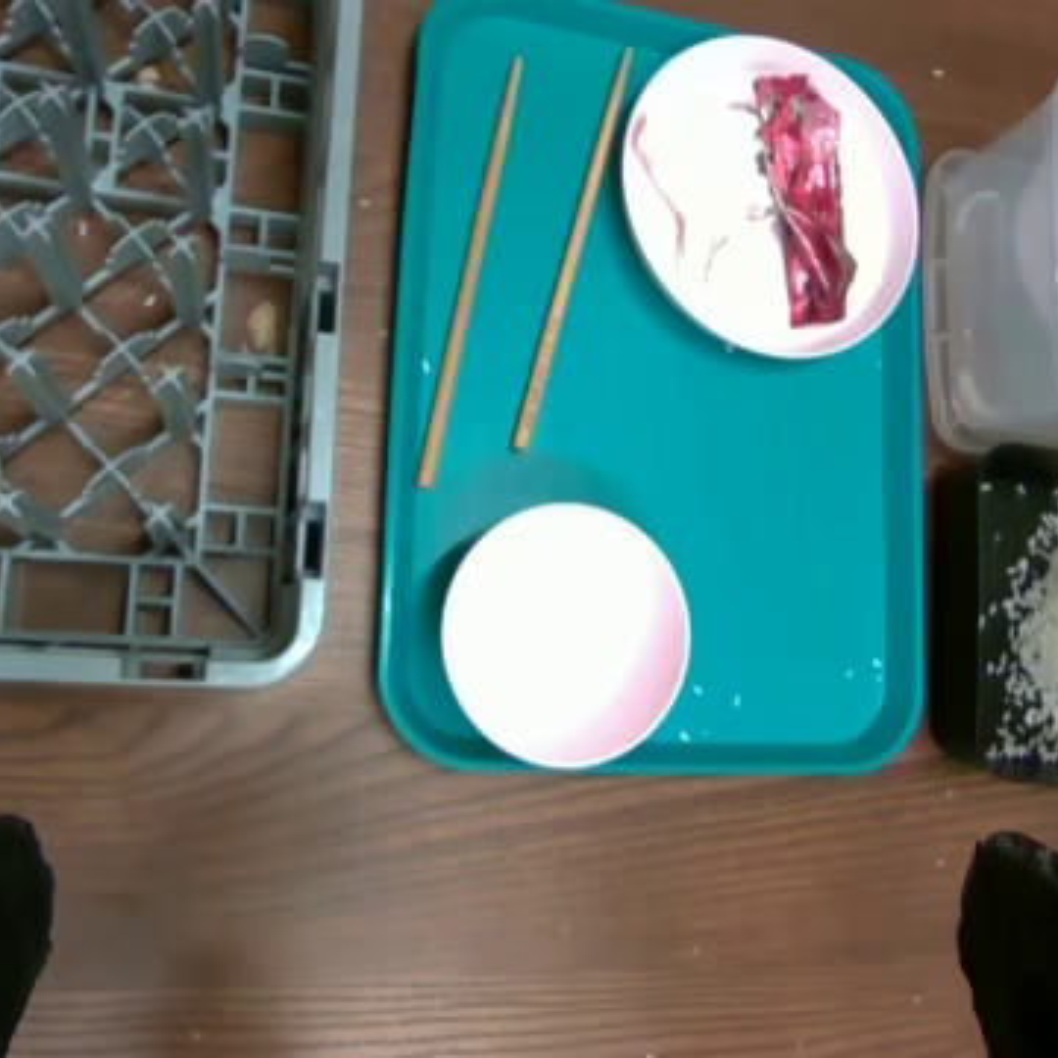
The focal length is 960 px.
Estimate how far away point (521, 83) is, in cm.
51.2
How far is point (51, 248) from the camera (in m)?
0.393
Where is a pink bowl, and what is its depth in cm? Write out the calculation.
Pixel: (568, 603)
Endpoints: (508, 522), (623, 751)
Size in the image = √((623 − 508)² + (751 − 522)²) = 256 px
Physical size ≈ 11.8 cm
Depth = focal length × physical size ÷ size in the image = 960 × 11.8 ÷ 256 = 44.2 cm
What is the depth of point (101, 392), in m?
0.436
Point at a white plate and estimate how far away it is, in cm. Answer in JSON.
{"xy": [692, 121], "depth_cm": 52.3}
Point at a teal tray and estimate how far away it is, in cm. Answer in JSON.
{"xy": [750, 454], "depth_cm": 52.8}
